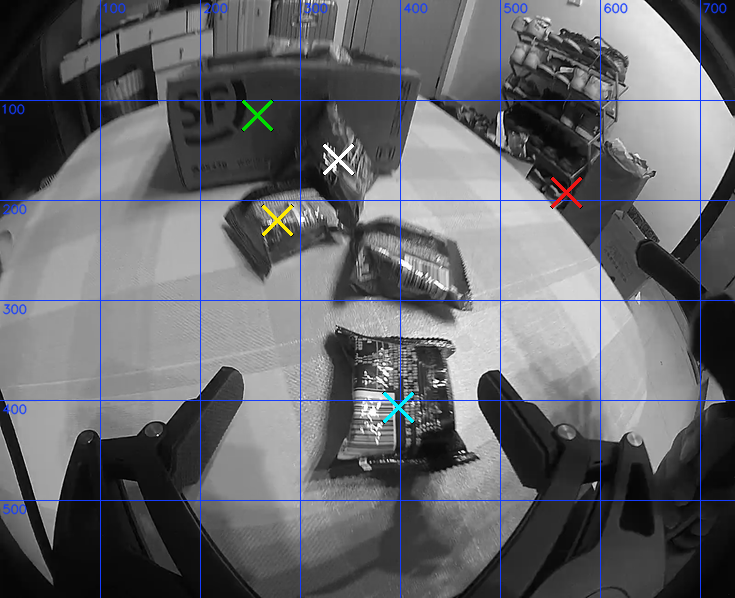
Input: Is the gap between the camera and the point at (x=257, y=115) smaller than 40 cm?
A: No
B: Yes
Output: B
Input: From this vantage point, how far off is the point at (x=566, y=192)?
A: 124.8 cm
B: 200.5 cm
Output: A
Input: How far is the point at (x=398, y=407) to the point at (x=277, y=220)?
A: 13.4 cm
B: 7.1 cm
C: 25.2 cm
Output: A
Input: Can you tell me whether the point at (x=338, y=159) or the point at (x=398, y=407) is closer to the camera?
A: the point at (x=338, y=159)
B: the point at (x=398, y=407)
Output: B
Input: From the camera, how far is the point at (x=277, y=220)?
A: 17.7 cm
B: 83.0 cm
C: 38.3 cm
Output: A
